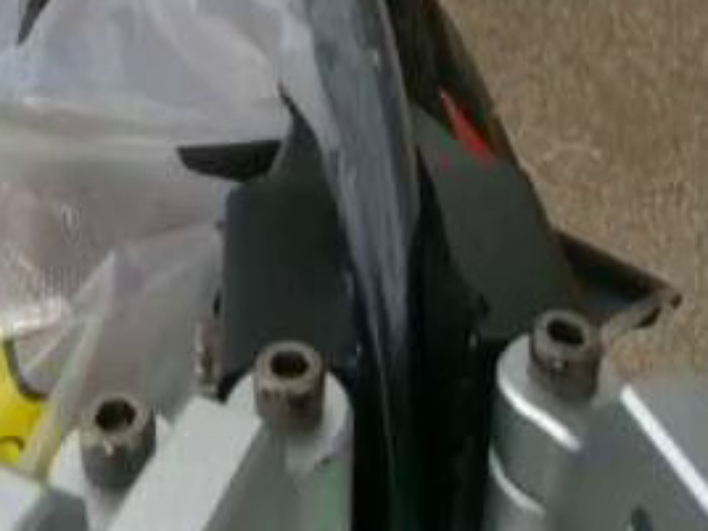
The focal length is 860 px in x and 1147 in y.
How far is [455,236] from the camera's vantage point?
0.110 m

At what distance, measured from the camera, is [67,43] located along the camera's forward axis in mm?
138

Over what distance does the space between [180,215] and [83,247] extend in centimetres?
1.6

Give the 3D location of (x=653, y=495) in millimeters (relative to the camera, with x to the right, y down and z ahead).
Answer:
(26, 15, 81)

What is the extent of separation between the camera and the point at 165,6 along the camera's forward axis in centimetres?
13.4

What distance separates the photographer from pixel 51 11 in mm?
138

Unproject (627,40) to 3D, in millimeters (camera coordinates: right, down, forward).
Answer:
(143, -90, 464)

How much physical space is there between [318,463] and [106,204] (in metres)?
0.065

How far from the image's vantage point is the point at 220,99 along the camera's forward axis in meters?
0.135

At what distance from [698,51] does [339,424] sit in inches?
15.75

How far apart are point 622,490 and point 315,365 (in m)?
0.031

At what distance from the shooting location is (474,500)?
107mm

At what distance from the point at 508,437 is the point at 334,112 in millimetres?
41

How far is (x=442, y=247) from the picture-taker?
0.110m

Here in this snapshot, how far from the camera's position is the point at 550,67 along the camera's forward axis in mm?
489

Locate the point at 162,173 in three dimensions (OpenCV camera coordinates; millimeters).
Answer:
(-31, -11, 136)

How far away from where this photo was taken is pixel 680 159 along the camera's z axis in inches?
17.42
